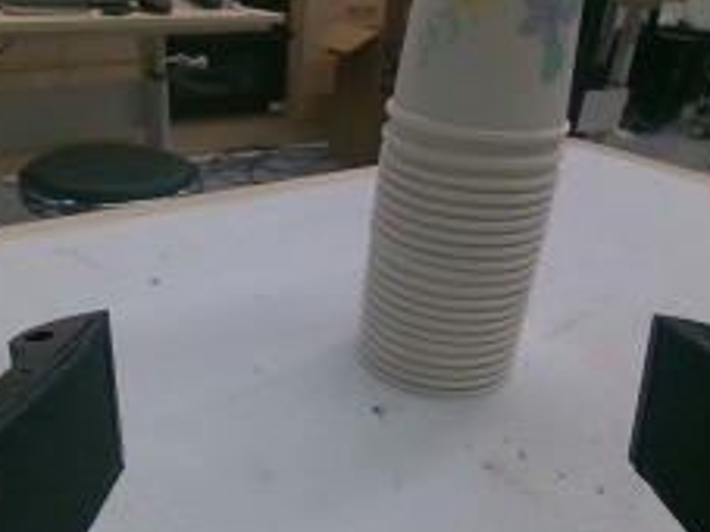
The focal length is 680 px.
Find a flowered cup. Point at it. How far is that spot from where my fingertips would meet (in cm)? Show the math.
Where the fingertips would meet: at (374, 388), depth ~ 11.4 cm
Flowered cup: at (492, 20), depth ~ 22.4 cm
Ahead = object depth - fingertip depth = 22.4 - 11.4 = 11.0 cm
Right of the fingertips ~ 4.9 cm
Down from the fingertips ~ -11.4 cm
Straight-line distance = sqrt(ahead**2 + right**2 + down**2) = sqrt(11.0**2 + 4.9**2 + (-11.4)**2) = 16.6 cm
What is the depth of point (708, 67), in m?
4.054
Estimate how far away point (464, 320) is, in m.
0.274
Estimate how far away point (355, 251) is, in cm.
42.2
